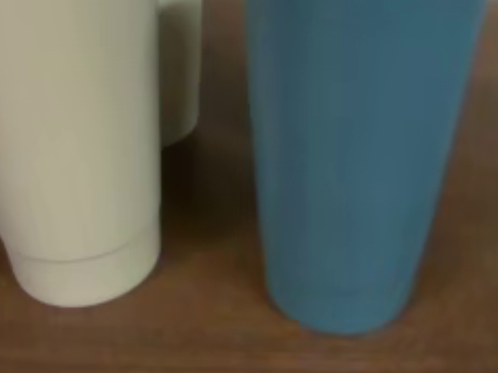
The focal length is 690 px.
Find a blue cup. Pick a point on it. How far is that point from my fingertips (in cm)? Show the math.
Where the fingertips would meet: pixel (294, 336), depth ≈ 9.5 cm
Blue cup: pixel (363, 104), depth ≈ 22.5 cm
Forward = object depth − fingertip depth = 22.5 − 9.5 = 13.0 cm
Right of the fingertips ≈ 2.1 cm
Down from the fingertips ≈ -3.0 cm
Distance = √(forward² + right² + down²) = √(13.0² + 2.1² + (-3.0)²) = 13.5 cm
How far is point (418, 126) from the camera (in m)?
0.23
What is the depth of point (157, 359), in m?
0.28
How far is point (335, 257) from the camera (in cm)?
27.0
